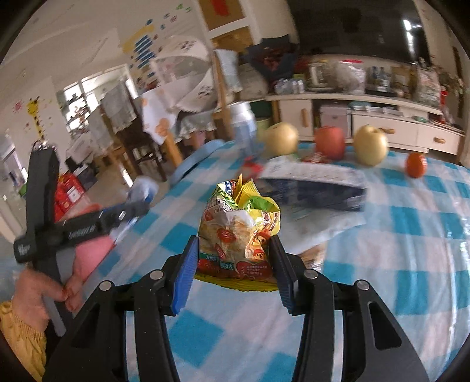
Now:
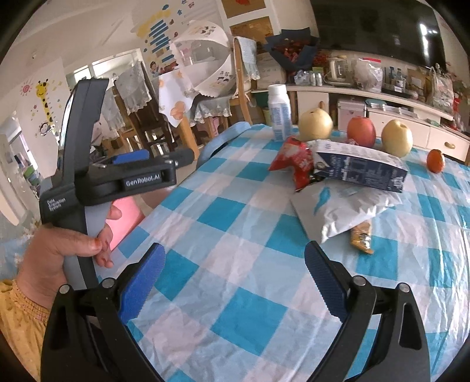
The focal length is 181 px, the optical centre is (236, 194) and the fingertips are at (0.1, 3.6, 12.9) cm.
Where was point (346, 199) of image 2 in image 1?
[294, 224]
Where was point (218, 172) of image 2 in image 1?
[183, 196]
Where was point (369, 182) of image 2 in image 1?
[321, 203]
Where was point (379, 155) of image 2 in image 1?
[335, 172]
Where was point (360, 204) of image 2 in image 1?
[310, 228]
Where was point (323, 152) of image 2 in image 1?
[265, 177]
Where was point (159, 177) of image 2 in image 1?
[94, 228]
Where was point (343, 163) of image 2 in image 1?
[288, 187]
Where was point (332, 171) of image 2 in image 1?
[280, 194]
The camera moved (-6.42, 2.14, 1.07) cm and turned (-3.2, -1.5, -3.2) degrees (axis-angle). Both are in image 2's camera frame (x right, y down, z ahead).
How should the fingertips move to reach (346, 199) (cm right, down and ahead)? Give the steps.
Match in image 1: (294, 224)
Lens distortion: too large to triangulate
Estimated depth ~ 19.4 cm
Right of the camera ~ 13.6 cm
Down from the camera ~ 0.6 cm
From the fingertips = (right, down, depth) - fingertips = (13.6, 0.6, 19.4) - (0.1, 3.6, 12.9) = (13.5, -3.0, 6.5) cm
If I closed now, would that point be between the fingertips? no
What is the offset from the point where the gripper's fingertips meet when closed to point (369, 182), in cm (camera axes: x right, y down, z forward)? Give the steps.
Match in image 1: (321, 203)
Lens distortion: too large to triangulate
Estimated depth ~ 18.3 cm
Right of the camera ~ 16.8 cm
Down from the camera ~ -1.5 cm
From the fingertips = (right, down, depth) - fingertips = (16.8, -1.5, 18.3) - (0.1, 3.6, 12.9) = (16.7, -5.1, 5.4) cm
If I closed now, would that point be between the fingertips? no
